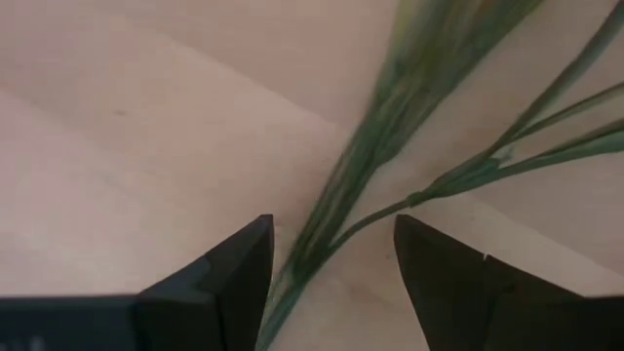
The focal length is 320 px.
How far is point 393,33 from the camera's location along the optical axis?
113 millimetres

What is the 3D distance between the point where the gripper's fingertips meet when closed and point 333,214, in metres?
0.006

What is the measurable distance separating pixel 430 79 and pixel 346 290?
0.080m

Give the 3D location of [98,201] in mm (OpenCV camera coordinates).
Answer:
(-79, 10, 118)

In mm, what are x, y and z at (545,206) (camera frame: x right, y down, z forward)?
(82, 11, 110)

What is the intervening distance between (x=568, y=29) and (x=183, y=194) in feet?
0.490

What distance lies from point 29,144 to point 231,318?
11.5 centimetres

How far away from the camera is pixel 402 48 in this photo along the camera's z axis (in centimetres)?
11.3

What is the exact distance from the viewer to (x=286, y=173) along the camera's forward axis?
11.5cm

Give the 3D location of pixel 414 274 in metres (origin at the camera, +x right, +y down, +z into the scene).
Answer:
(0.031, 0.030, 0.093)

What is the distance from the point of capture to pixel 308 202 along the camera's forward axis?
0.114 metres

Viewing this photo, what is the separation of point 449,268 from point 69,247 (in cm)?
13.1

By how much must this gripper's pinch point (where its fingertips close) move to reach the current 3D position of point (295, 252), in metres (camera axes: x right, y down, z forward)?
(-0.016, 0.010, 0.005)

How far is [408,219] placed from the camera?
99 millimetres

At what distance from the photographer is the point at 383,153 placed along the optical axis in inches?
4.42

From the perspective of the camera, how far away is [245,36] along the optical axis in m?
0.116

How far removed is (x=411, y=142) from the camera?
0.113 meters

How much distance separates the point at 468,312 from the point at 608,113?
96mm

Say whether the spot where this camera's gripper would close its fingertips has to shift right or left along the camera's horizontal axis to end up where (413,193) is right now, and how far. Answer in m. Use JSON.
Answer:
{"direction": "right", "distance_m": 0.026}

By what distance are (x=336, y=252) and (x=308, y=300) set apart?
20 mm

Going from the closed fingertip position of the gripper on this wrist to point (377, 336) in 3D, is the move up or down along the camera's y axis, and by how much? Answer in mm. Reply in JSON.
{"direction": "down", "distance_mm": 40}

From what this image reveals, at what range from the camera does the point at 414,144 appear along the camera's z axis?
113mm
